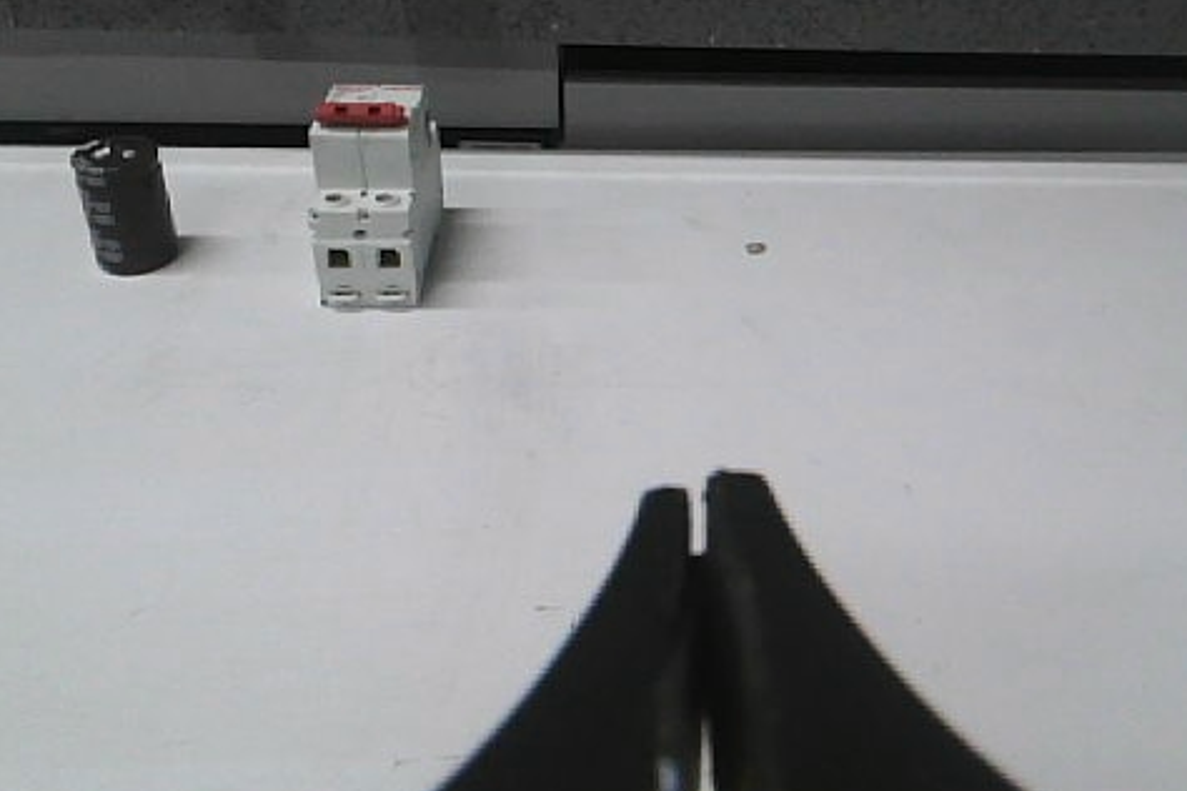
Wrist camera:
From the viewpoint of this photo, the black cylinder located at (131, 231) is 0.47 meters away.
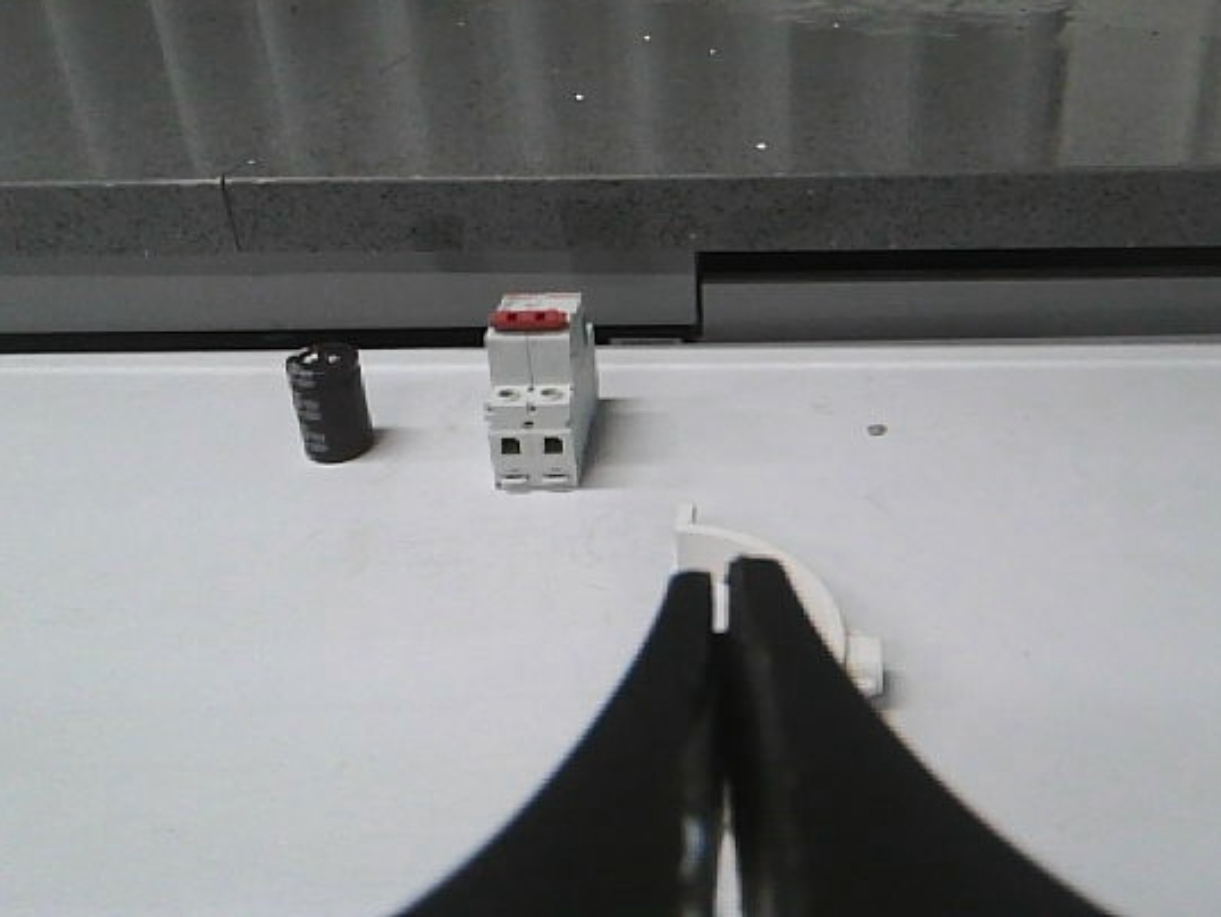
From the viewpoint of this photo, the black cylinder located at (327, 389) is 0.48 meters away.
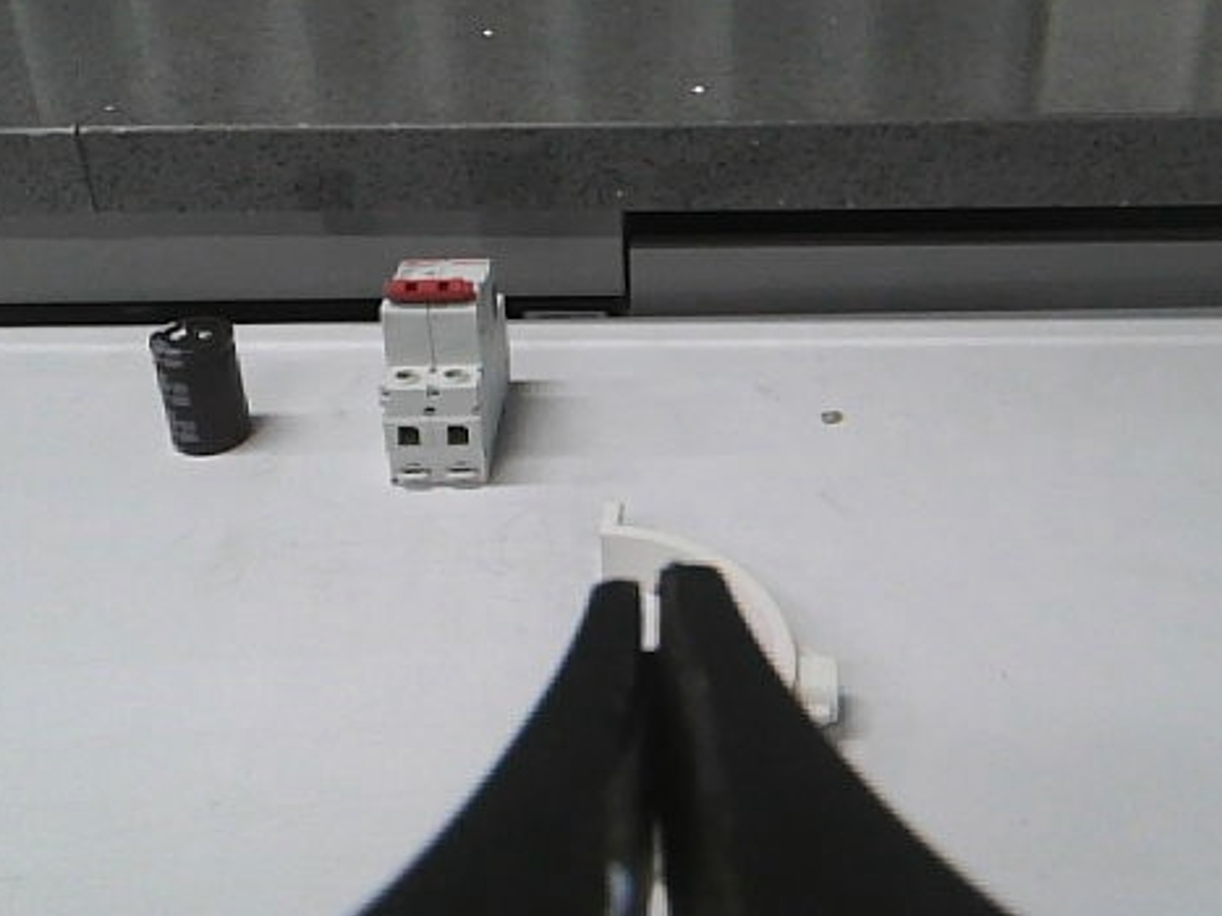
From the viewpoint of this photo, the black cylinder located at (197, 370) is 0.48 meters away.
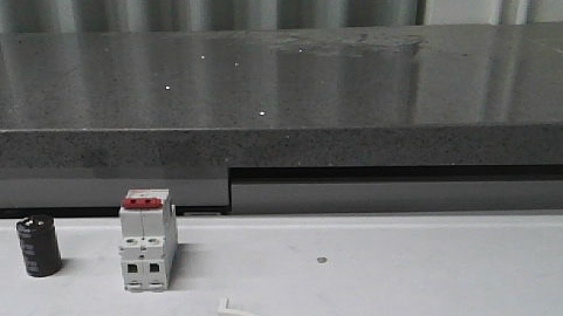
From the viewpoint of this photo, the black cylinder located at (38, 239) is 0.48 meters away.
